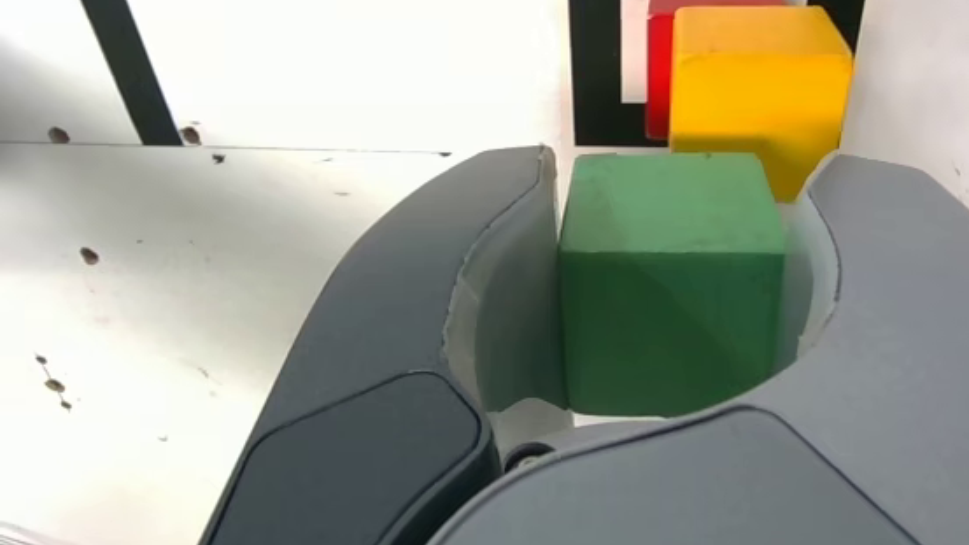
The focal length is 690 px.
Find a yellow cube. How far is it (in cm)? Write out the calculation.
Location: (761, 83)
Edge pixels: (672, 99), (846, 106)
Size in pixels = √((846 − 672)² + (106 − 99)²) = 174 px
Physical size ≈ 3.9 cm
Distance = focal length × physical size ÷ size in pixels = 690 × 3.9 ÷ 174 = 15.5 cm
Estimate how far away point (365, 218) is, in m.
0.30
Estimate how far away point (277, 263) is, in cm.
32.1
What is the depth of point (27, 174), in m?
0.32
